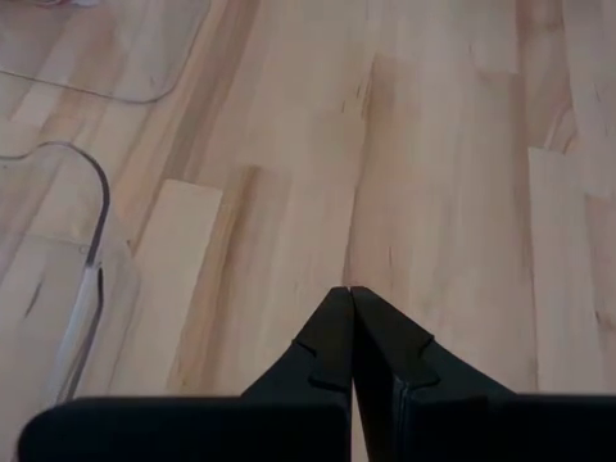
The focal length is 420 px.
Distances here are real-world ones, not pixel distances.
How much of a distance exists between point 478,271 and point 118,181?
0.261 metres

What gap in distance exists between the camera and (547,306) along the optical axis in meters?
0.294

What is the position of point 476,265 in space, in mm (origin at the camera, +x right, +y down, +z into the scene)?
(122, 25, 299)

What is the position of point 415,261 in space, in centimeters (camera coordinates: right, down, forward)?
(7.6, 2.1, 29.4)

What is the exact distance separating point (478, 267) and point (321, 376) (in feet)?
0.874

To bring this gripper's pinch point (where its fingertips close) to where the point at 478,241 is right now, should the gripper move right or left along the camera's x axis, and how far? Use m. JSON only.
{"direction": "right", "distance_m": 0.116}

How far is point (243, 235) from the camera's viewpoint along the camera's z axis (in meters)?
0.284

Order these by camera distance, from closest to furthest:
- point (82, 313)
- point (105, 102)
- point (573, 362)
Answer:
point (82, 313) < point (573, 362) < point (105, 102)

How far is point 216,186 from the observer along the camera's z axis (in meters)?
0.296

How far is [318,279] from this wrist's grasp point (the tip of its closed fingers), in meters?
0.170

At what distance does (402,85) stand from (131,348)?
0.293m

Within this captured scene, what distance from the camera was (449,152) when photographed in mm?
337

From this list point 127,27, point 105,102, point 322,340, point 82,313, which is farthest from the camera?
point 127,27

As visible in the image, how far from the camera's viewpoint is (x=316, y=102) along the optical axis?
33.9cm

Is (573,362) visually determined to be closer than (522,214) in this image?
Yes

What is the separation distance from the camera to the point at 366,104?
13.57 inches

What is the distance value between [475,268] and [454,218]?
4.0 cm

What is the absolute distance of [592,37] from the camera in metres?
0.420

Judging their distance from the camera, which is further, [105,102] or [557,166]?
[557,166]

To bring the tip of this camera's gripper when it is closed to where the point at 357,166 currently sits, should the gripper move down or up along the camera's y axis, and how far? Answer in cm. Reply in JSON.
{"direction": "up", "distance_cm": 7.0}

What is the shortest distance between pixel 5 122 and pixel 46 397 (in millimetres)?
195

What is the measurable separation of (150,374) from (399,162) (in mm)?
230

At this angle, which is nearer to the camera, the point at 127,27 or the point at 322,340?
the point at 322,340

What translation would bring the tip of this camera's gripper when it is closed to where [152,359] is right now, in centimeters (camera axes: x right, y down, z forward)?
(-10.2, 5.6, 13.5)

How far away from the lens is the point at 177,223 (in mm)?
281

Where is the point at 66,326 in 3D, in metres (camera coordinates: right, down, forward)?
(-0.145, 0.057, 0.245)

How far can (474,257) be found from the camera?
30.2cm
